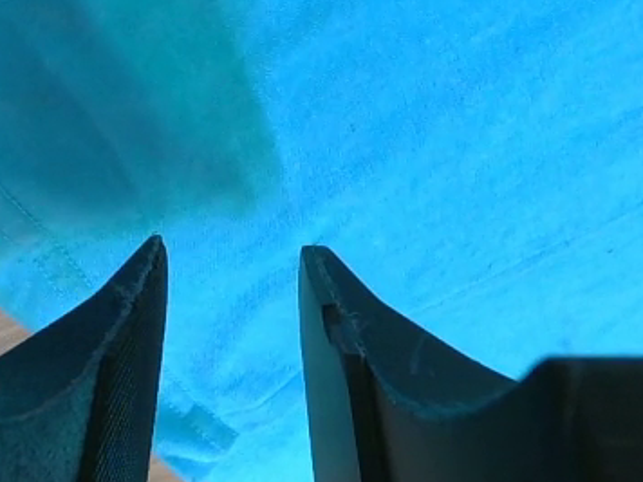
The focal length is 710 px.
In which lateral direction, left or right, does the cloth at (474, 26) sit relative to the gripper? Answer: right
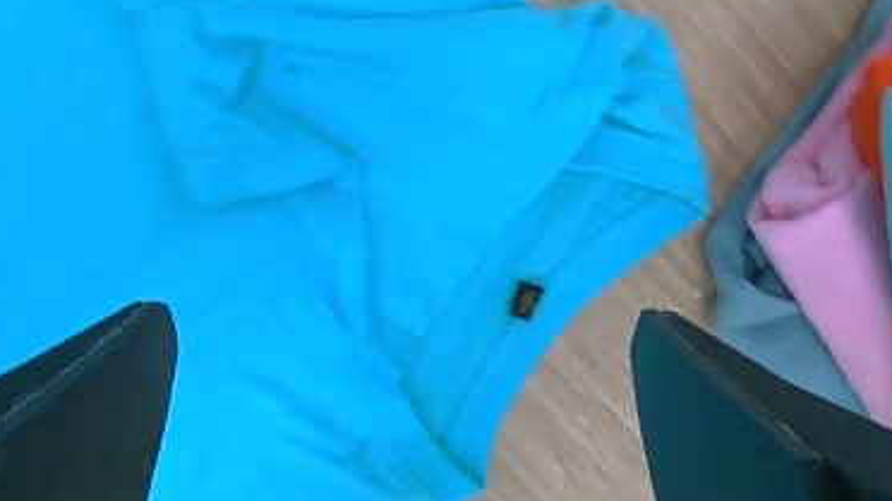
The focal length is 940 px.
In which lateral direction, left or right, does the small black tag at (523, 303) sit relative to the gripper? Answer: right
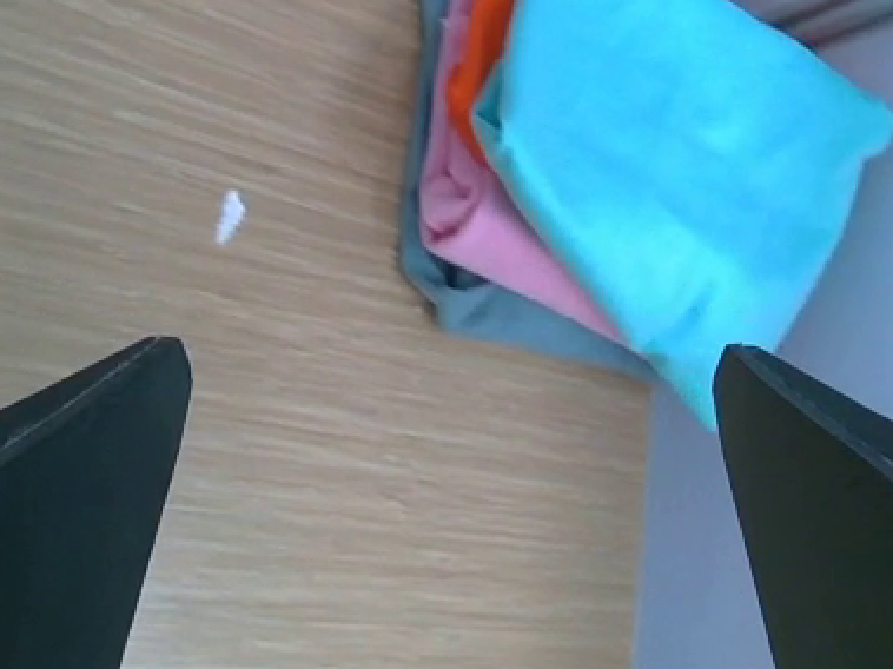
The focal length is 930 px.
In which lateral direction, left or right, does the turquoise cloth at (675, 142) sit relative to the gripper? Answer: right
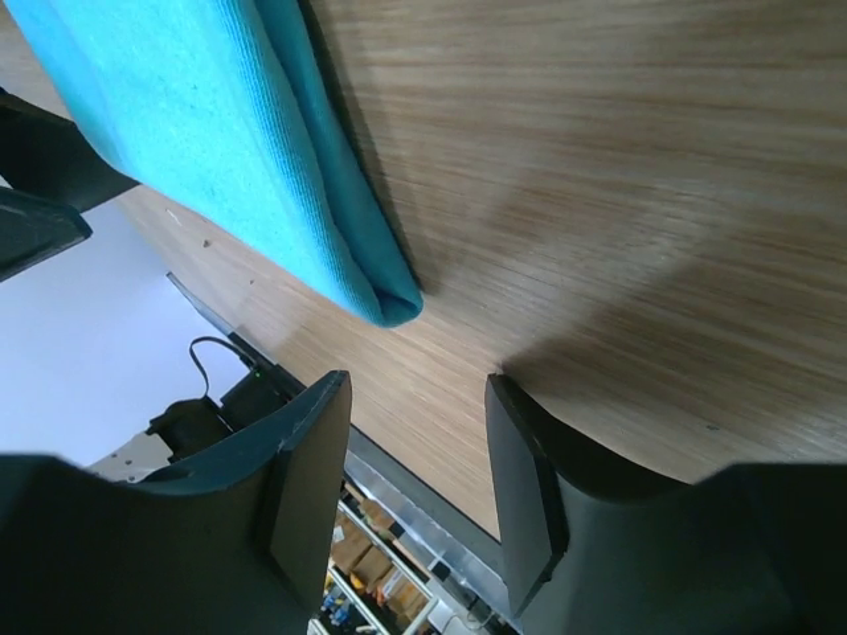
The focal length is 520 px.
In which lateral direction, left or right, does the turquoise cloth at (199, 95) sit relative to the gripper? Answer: left
